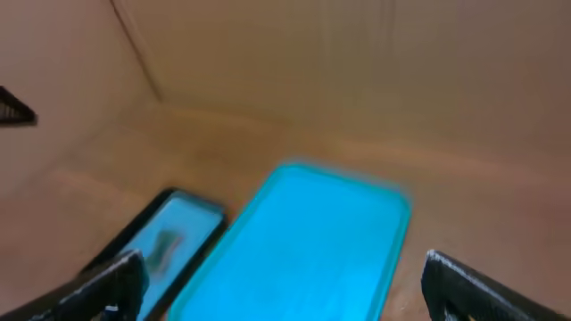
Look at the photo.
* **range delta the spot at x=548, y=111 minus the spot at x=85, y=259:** -10 centimetres
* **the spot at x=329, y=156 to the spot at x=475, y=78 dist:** 34 centimetres
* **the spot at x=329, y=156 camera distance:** 72 centimetres
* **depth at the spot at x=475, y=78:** 52 centimetres
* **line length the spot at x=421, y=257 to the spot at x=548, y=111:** 34 centimetres
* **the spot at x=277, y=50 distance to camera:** 70 centimetres
